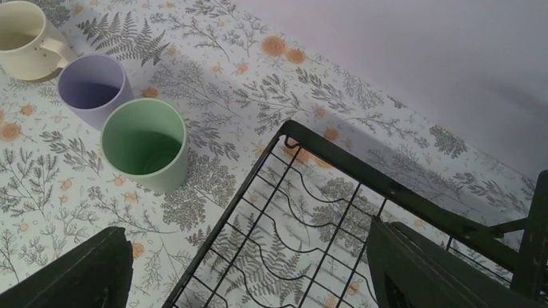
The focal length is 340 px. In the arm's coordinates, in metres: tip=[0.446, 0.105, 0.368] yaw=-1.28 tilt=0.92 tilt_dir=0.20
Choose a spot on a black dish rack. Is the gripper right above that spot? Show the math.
Black dish rack: pixel (280, 258)
Where the gripper would land: (230, 283)
Offset right in the image ~ 0.061 m
Offset up in the image ~ 0.029 m
Image right, in the arm's axes = (cos(yaw), sin(yaw)) = (cos(-1.28), sin(-1.28)) = (0.287, -0.958)
Image up, in the arm's axes = (-sin(yaw), cos(yaw)) = (0.958, 0.287)
Move = offset right * image right + offset up * image up = 0.061 * (0.287, -0.958) + 0.029 * (0.958, 0.287) = (0.045, -0.050) m
New position = tip + move = (0.446, 0.105) + (0.045, -0.050) = (0.491, 0.055) m
Distance to move = sqrt(0.045**2 + (-0.050)**2) = 0.067 m
Lined up (within 0.02 m)? 0.067 >= 0.02, so no
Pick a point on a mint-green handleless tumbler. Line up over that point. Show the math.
Mint-green handleless tumbler: pixel (144, 138)
Where the gripper would land: (230, 283)
Offset right in the image ~ -0.111 m
Offset up in the image ~ 0.159 m
Image right, in the arm's axes = (cos(yaw), sin(yaw)) = (cos(-1.28), sin(-1.28)) = (0.287, -0.958)
Image up, in the arm's axes = (-sin(yaw), cos(yaw)) = (0.958, 0.287)
Move = offset right * image right + offset up * image up = -0.111 * (0.287, -0.958) + 0.159 * (0.958, 0.287) = (0.120, 0.152) m
New position = tip + move = (0.446, 0.105) + (0.120, 0.152) = (0.566, 0.257) m
Distance to move = sqrt(0.120**2 + 0.152**2) = 0.194 m
Lined up before moving (within 0.02 m)? 0.194 >= 0.02, so no
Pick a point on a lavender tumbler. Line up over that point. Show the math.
Lavender tumbler: pixel (93, 83)
Where the gripper would land: (230, 283)
Offset right in the image ~ -0.186 m
Offset up in the image ~ 0.233 m
Image right, in the arm's axes = (cos(yaw), sin(yaw)) = (cos(-1.28), sin(-1.28)) = (0.287, -0.958)
Image up, in the arm's axes = (-sin(yaw), cos(yaw)) = (0.958, 0.287)
Move = offset right * image right + offset up * image up = -0.186 * (0.287, -0.958) + 0.233 * (0.958, 0.287) = (0.170, 0.245) m
New position = tip + move = (0.446, 0.105) + (0.170, 0.245) = (0.616, 0.350) m
Distance to move = sqrt(0.170**2 + 0.245**2) = 0.298 m
Lined up before moving (within 0.02 m)? 0.298 >= 0.02, so no
